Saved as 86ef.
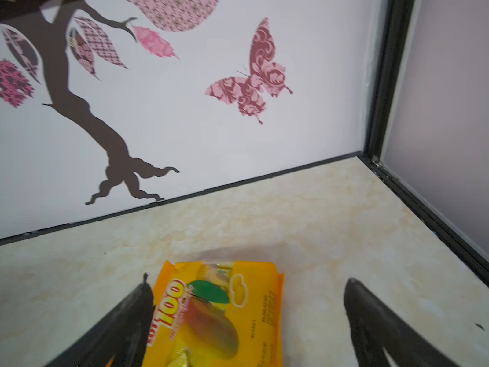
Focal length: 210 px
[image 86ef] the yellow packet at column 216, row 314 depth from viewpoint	0.246 m
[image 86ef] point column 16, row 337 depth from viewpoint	0.345 m
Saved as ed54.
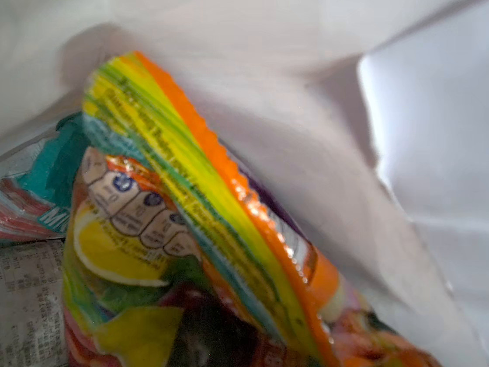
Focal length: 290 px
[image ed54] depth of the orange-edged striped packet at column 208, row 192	0.062 m
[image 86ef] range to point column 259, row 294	0.246 m
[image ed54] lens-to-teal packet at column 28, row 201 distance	0.119 m
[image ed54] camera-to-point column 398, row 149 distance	0.070 m
